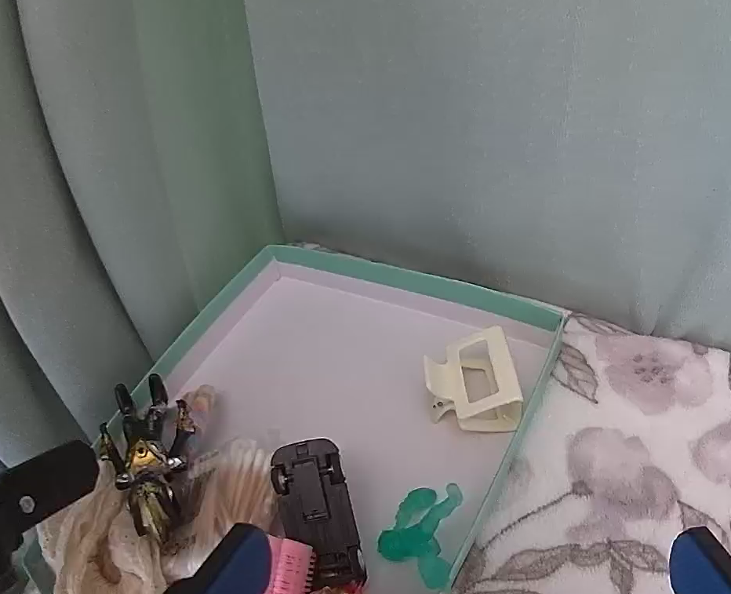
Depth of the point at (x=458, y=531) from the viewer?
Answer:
0.206 m.
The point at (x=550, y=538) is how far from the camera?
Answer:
0.193 m.
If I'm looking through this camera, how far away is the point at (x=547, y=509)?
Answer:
0.204 m.
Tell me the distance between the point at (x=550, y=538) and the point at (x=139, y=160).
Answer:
0.306 m.
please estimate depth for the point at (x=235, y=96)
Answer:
0.305 m.
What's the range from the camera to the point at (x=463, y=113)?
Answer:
0.237 m.
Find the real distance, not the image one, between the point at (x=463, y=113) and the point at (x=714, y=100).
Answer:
0.124 m.
